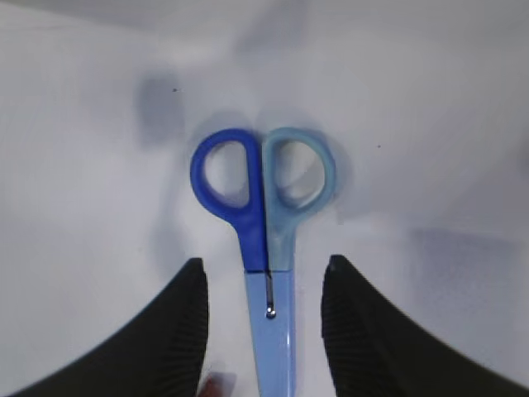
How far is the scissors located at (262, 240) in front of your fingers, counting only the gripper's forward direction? Roughly 3.0 cm.
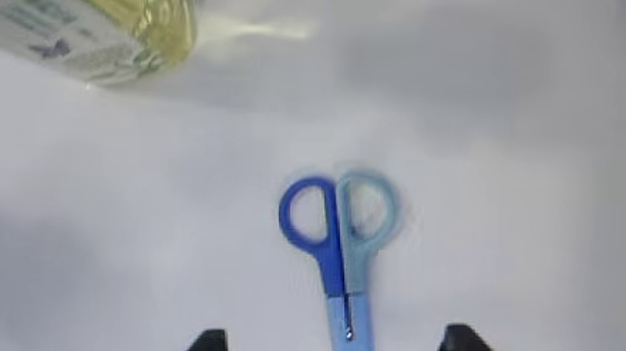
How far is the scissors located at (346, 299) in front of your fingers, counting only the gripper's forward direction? Roughly 16.3 cm.
